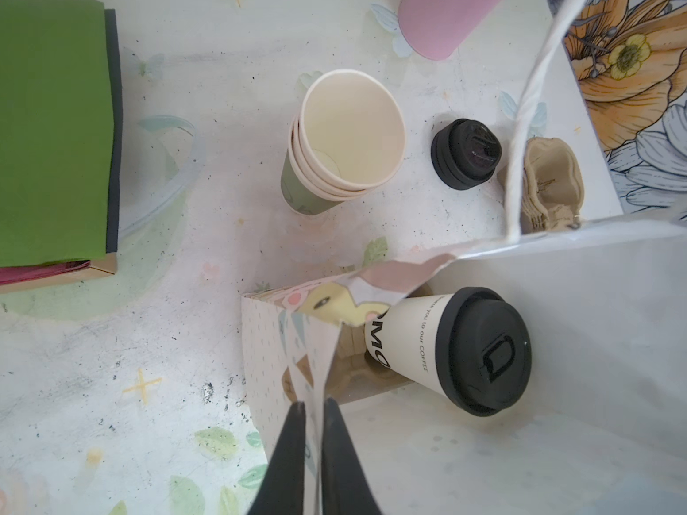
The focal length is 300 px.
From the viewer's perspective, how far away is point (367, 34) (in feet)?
1.371

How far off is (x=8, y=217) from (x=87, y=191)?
0.200ft

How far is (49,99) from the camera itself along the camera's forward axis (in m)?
0.213

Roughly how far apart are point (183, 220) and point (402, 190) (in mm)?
275

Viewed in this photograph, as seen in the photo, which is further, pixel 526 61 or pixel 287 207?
pixel 526 61

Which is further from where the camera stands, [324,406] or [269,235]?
[269,235]

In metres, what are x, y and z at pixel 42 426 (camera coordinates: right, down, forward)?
(-0.261, 0.137, 0.237)

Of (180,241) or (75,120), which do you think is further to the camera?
(180,241)

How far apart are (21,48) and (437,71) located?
18.88 inches

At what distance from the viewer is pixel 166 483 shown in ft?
0.882

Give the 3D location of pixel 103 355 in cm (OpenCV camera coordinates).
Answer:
(-22.4, 8.5, 25.9)

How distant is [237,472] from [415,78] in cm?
51.3

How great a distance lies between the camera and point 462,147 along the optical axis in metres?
0.403

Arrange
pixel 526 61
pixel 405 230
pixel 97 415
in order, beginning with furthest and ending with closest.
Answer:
pixel 526 61 → pixel 405 230 → pixel 97 415

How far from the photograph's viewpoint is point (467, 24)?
1.336 feet

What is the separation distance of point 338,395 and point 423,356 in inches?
4.21

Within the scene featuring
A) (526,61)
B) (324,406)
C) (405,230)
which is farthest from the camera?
(526,61)

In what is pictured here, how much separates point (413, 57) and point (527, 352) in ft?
1.314

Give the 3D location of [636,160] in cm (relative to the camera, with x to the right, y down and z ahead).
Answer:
(55.3, -17.3, 62.2)

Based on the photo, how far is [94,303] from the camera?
26.0 centimetres

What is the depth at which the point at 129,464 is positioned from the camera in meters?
0.259

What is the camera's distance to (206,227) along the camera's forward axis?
306mm

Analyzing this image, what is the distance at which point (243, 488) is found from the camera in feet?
0.965
